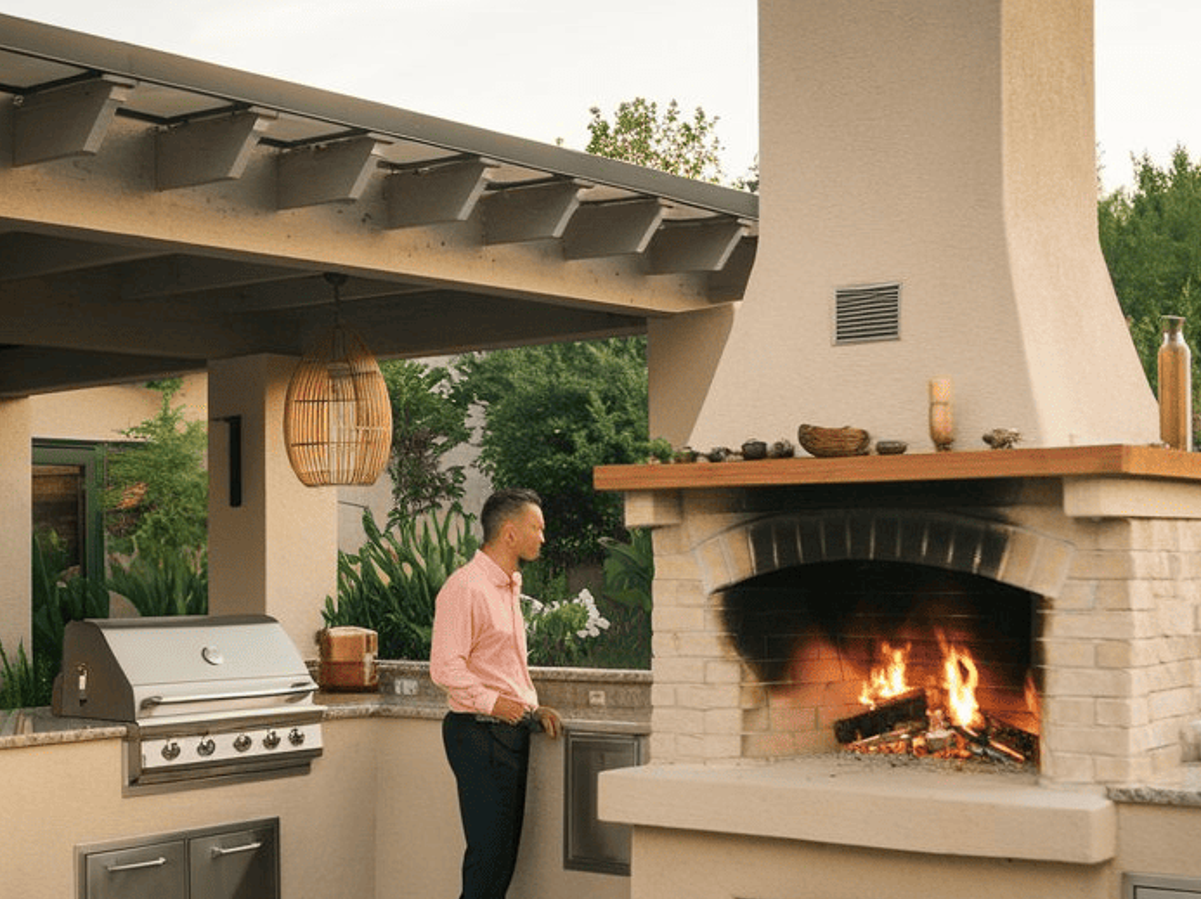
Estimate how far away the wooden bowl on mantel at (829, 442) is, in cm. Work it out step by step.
Endpoints: (798, 438), (870, 442)
True size ≈ 22.4 cm
Apparent size = √((870 − 798)² + (442 − 438)²) = 72 px
Focal length ≈ 1950 px
Depth = focal length × true size ÷ apparent size = 1950 × 22.4 ÷ 72 = 606.7 cm
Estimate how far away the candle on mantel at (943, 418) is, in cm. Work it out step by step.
Endpoints: (940, 376), (942, 451)
True size ≈ 22.7 cm
Apparent size = √((942 − 940)² + (451 − 376)²) = 75 px
Depth = focal length × true size ÷ apparent size = 1950 × 22.7 ÷ 75 = 590.2 cm
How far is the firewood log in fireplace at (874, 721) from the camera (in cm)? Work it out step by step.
Endpoints: (832, 729), (927, 706)
True size ≈ 34.4 cm
Apparent size = √((927 − 832)² + (729 − 706)²) = 98 px
Depth = focal length × true size ÷ apparent size = 1950 × 34.4 ÷ 98 = 684.5 cm
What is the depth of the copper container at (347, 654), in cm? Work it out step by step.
Endpoints: (347, 626), (347, 690)
True size ≈ 27.4 cm
Apparent size = 690 − 626 = 64 px
Depth = focal length × true size ÷ apparent size = 1950 × 27.4 ÷ 64 = 834.8 cm
